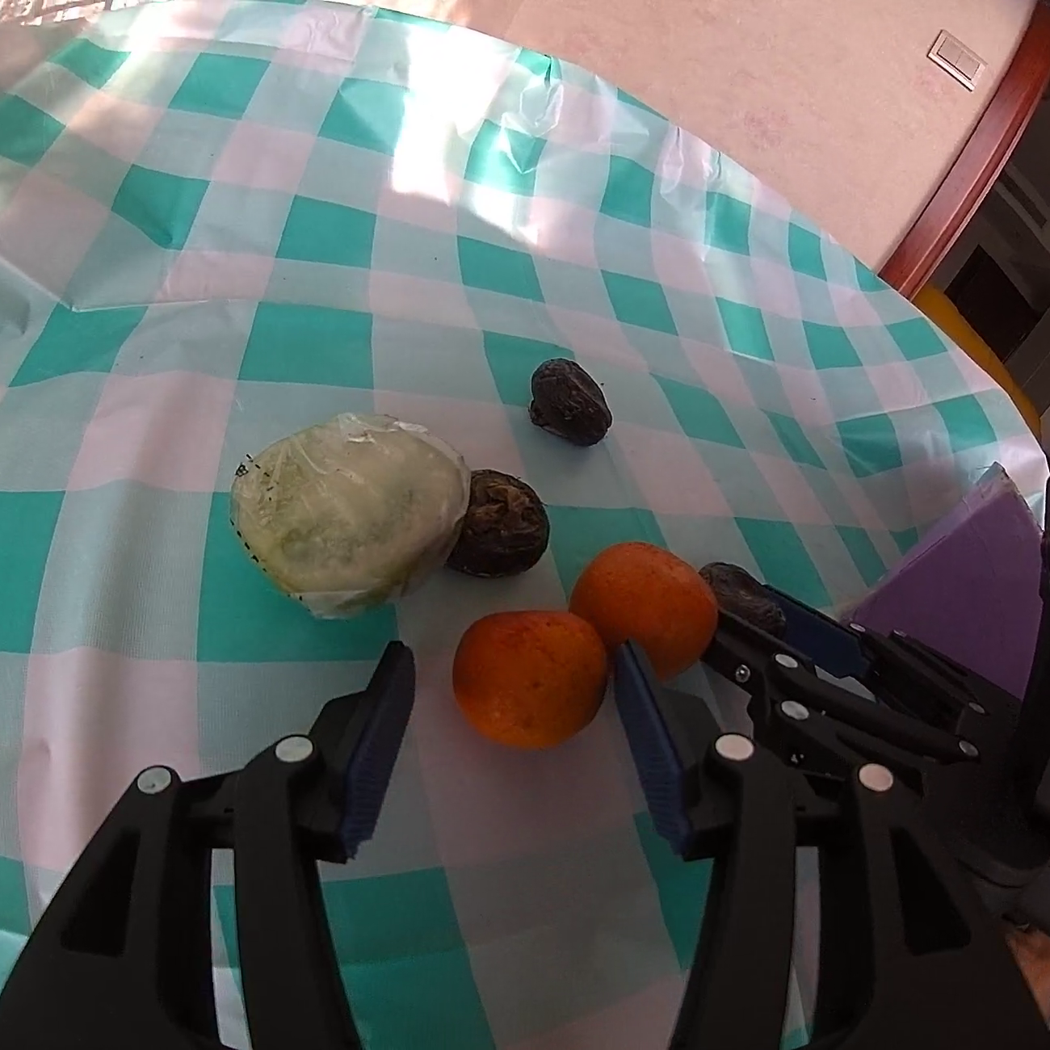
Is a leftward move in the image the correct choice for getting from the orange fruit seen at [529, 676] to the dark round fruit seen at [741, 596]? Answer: No.
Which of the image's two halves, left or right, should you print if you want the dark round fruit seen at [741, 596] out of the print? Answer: Left.
